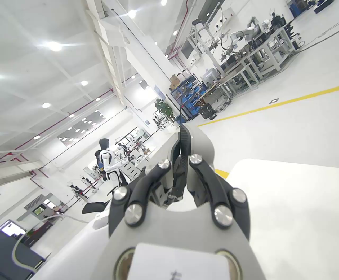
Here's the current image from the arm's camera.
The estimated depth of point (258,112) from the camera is 2.13 m.
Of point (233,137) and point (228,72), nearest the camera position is point (233,137).
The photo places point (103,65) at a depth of 5.46 m.
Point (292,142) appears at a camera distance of 1.23 m.
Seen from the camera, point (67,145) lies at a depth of 5.68 m.
